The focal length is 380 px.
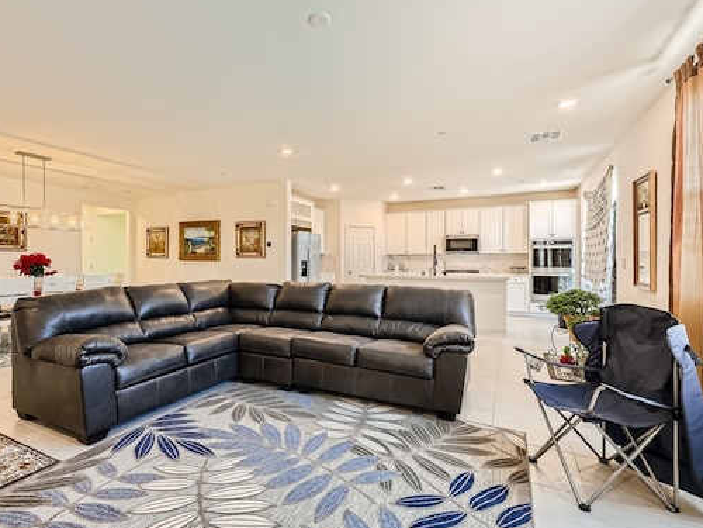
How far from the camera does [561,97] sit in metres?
3.49

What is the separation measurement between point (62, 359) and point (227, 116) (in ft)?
8.45

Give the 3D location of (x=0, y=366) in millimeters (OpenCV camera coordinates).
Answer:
(-3900, 1139, 3868)

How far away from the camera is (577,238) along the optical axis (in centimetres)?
780

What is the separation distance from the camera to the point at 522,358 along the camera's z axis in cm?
478

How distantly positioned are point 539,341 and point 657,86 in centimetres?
352

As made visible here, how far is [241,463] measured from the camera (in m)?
2.23

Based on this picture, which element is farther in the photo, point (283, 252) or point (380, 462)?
point (283, 252)

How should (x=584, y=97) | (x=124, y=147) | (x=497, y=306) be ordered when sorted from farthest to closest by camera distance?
1. (x=497, y=306)
2. (x=124, y=147)
3. (x=584, y=97)

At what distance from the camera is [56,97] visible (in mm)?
3111

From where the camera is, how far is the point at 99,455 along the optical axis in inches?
88.3

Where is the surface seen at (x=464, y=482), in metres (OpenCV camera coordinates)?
(0.62, 1.22, 2.18)

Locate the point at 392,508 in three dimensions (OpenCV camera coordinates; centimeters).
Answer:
(20, 122, 190)

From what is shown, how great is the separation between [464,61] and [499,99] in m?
0.85

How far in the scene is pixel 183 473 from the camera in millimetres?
2096

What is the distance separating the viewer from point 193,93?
315 centimetres

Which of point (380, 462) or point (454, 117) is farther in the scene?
point (454, 117)

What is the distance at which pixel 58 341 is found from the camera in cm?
249

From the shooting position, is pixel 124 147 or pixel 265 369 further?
pixel 124 147

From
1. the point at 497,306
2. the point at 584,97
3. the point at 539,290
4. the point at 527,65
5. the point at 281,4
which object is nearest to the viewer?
the point at 281,4

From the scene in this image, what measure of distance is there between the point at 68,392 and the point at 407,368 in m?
2.43

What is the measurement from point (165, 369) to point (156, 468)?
2.96 feet

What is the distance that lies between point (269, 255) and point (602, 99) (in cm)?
516
